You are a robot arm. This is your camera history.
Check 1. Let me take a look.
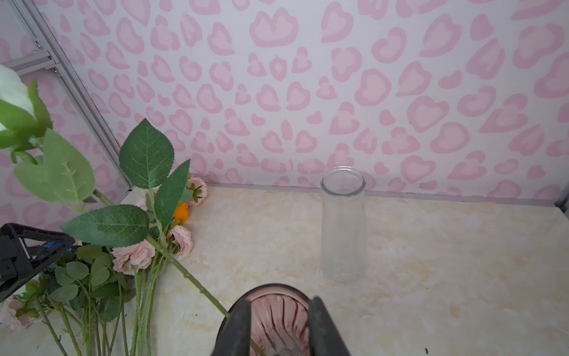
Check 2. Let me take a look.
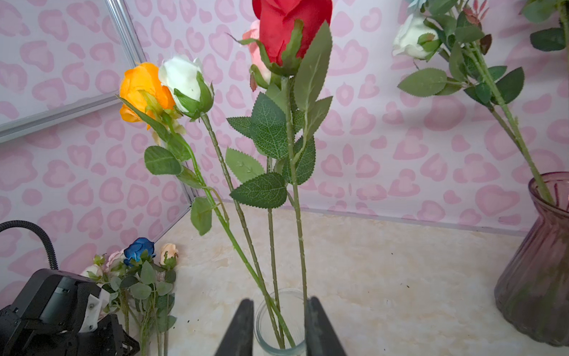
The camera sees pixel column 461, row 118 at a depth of 0.491 m.
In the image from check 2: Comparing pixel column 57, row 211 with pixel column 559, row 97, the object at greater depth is pixel column 57, row 211.
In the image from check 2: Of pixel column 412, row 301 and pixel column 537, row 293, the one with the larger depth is pixel column 412, row 301.
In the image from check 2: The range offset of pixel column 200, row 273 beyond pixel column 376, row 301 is 0.136 m.
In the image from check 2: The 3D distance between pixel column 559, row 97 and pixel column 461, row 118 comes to 0.134 m.
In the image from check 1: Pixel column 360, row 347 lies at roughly 0.381 m from the camera.
